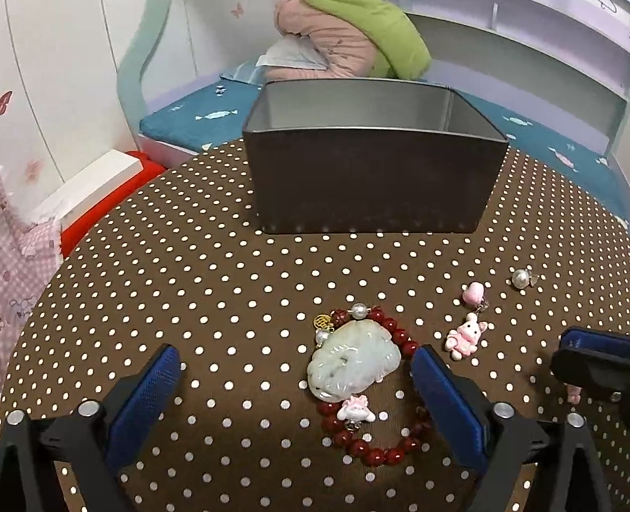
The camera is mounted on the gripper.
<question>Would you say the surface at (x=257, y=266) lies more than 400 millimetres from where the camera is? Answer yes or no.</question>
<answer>no</answer>
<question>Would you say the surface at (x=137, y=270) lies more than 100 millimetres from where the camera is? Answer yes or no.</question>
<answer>yes</answer>
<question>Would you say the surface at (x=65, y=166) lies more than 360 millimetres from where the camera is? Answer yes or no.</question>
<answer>yes</answer>
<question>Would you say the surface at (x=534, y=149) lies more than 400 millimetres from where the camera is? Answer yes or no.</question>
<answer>yes</answer>
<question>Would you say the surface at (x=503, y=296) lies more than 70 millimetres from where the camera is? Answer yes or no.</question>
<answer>yes</answer>
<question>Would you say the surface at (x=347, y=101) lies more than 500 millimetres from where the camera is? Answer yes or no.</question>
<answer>no</answer>
